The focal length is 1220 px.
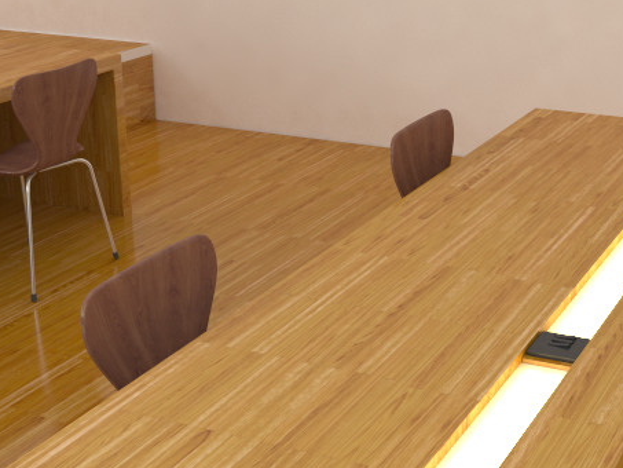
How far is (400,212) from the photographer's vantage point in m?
2.70

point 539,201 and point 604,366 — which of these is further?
point 539,201

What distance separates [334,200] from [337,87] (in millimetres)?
926

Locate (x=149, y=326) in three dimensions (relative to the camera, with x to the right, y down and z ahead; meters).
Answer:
(-0.28, 0.16, 2.21)

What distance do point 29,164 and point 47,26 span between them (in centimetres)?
240

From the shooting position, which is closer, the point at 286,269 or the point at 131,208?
the point at 286,269

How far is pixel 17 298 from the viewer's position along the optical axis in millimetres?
3912

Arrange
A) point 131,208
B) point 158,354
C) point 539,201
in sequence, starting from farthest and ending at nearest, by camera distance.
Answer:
point 131,208 → point 539,201 → point 158,354

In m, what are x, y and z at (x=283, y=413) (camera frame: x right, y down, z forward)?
(-0.04, 0.26, 1.83)

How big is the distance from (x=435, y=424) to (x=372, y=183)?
127 inches

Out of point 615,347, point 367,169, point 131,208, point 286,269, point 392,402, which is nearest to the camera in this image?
point 392,402

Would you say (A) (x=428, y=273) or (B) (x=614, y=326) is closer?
(B) (x=614, y=326)

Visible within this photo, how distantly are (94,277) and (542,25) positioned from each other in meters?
2.14

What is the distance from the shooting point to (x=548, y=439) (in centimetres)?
172

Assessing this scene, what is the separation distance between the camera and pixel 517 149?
3173 millimetres

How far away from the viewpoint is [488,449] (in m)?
1.75

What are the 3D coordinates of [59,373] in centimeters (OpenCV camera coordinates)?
(-67, 37, 339)

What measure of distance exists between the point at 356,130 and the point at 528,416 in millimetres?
3782

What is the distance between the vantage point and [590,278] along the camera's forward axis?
2356mm

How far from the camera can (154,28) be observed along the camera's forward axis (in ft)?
19.4

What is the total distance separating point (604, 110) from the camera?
195 inches

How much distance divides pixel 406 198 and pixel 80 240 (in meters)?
1.91

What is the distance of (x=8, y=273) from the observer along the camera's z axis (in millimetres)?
4117
